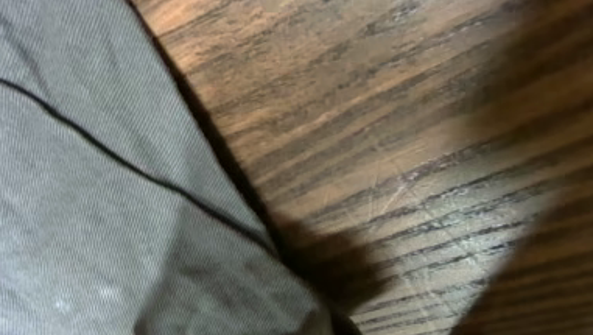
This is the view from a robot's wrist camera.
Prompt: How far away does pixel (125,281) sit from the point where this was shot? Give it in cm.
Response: 10.3 cm.

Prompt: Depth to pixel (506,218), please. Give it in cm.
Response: The depth is 7.5 cm.

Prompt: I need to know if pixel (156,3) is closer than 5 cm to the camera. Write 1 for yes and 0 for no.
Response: 0

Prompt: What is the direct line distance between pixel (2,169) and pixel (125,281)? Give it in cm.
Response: They're about 3.3 cm apart.

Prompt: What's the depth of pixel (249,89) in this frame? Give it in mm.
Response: 78 mm or so.

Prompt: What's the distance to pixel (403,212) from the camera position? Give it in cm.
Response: Its depth is about 8.1 cm.

